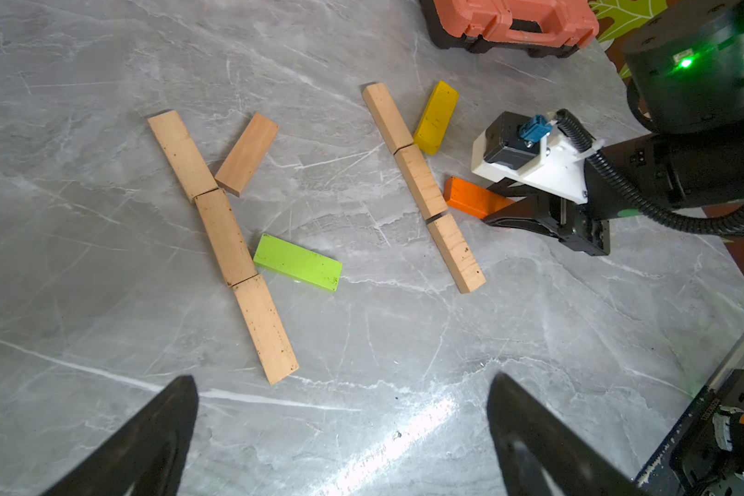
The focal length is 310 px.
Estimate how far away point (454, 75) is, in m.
0.416
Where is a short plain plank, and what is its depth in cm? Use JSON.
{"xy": [251, 292], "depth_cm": 24.6}
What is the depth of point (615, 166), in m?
0.240
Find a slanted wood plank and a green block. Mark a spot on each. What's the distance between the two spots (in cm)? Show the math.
Slanted wood plank: at (242, 161), depth ≈ 27.7 cm
Green block: at (279, 255), depth ≈ 26.3 cm
Difference across the image ≈ 8.5 cm
Depth difference = 27.7 - 26.3 = 1.4 cm
Total distance = √(difference across the image² + depth difference²) = √(8.5² + 1.4²) = 8.6 cm
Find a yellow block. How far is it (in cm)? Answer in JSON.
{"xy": [445, 96], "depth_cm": 37.8}
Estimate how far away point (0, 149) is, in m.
0.235
